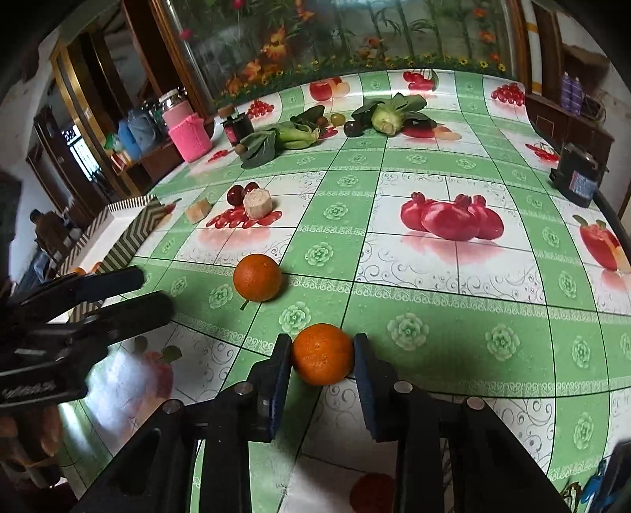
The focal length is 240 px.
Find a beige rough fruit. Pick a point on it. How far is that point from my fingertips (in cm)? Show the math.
Where the fingertips would meet: pixel (319, 347), depth ≈ 12.9 cm
Beige rough fruit: pixel (257, 202), depth ≈ 21.1 cm
Ahead = object depth − fingertip depth = 21.1 − 12.9 = 8.2 cm
Right of the fingertips ≈ -5.7 cm
Down from the fingertips ≈ -10.9 cm
Distance = √(ahead² + right² + down²) = √(8.2² + (-5.7)² + (-10.9)²) = 14.8 cm
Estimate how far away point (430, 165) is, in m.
0.217
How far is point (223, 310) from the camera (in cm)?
16.6
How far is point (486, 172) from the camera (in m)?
0.193
